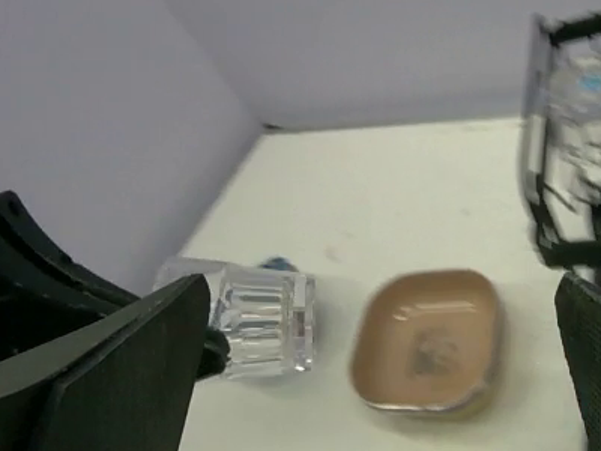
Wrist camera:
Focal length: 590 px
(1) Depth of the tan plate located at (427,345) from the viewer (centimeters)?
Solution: 58
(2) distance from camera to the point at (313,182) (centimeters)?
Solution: 90
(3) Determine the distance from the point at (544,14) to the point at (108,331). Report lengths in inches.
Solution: 26
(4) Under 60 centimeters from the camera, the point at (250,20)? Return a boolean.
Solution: False
